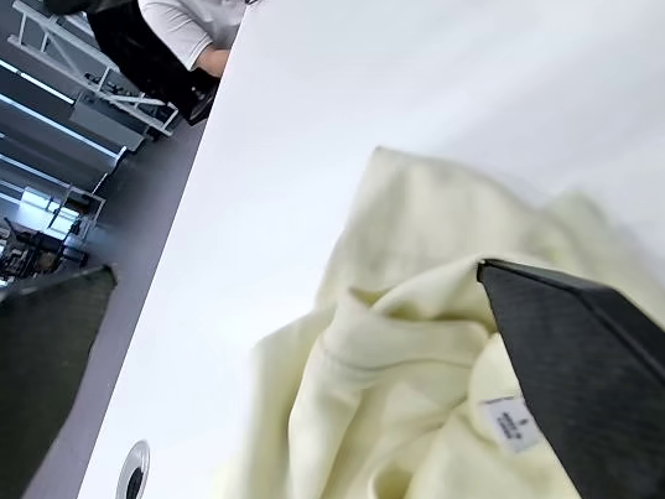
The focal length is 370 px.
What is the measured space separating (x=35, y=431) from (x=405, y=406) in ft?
0.449

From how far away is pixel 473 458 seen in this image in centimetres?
13.6

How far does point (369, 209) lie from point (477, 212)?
8.4 centimetres

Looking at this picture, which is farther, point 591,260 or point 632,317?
point 591,260

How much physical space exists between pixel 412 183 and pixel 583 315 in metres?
0.187

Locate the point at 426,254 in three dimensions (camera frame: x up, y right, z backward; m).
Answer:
(-0.003, 0.050, -0.202)

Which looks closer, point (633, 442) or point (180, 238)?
point (633, 442)

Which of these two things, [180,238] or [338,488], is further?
[180,238]

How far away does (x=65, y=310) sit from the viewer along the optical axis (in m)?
0.077

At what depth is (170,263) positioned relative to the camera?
1.998 feet

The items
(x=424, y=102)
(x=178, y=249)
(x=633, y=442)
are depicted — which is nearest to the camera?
(x=633, y=442)

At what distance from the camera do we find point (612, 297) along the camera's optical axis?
6.4 cm

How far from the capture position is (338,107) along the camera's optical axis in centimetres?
39.0

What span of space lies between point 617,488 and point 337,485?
0.469ft

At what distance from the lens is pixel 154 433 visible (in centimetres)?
37.5

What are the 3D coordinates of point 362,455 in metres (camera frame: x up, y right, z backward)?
(-0.095, 0.014, -0.169)

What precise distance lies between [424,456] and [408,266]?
94 mm

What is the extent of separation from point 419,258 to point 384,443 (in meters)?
0.095

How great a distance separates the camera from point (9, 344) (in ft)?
0.203

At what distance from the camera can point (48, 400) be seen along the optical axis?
0.231ft

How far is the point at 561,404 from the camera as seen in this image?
6.8cm

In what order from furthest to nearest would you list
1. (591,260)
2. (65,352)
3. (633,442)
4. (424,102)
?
(424,102), (591,260), (65,352), (633,442)

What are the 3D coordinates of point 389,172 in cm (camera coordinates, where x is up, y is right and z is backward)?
(5.4, 4.0, -26.6)
